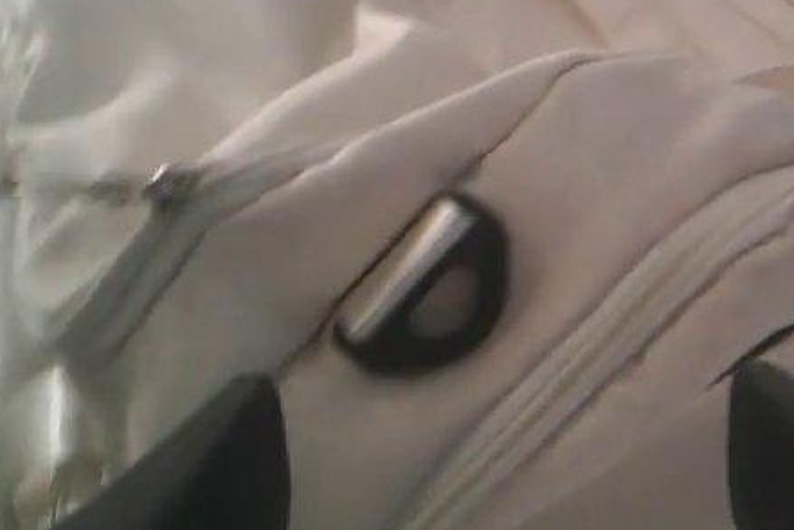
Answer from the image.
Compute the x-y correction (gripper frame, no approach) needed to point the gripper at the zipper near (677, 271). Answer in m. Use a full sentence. The gripper should go 0.056 metres to the right and 0.037 metres down.
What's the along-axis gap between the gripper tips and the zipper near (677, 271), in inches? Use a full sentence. Along the gripper's pointing direction, the zipper near (677, 271) lies ahead of the fingertips by 5.5 inches.
